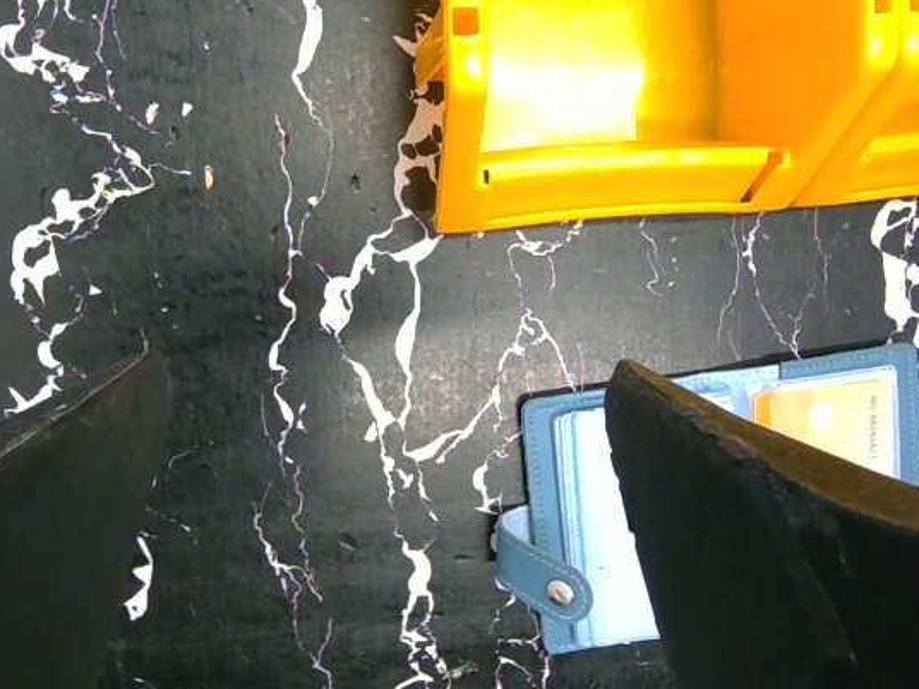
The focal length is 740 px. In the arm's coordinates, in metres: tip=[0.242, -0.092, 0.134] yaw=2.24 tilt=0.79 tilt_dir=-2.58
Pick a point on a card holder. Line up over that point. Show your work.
Card holder: pixel (570, 569)
Where the gripper would land: (351, 304)
Gap right in the image ≈ 0.073 m
Gap up in the image ≈ -0.090 m
Image right, in the arm's axes = (cos(yaw), sin(yaw)) = (cos(2.24), sin(2.24)) = (-0.620, 0.784)
Image up, in the arm's axes = (-sin(yaw), cos(yaw)) = (-0.784, -0.620)
Move = gap right × image right + gap up × image up = 0.073 × (-0.620, 0.784) + (-0.090) × (-0.784, -0.620) = (0.025, 0.113) m
Target = tip + move = (0.242, -0.092) + (0.025, 0.113) = (0.267, 0.021) m
Length of the move = √(0.025² + 0.113²) = 0.116 m
Lined up before moving (within 0.02 m)? 0.116 ≥ 0.02, so no
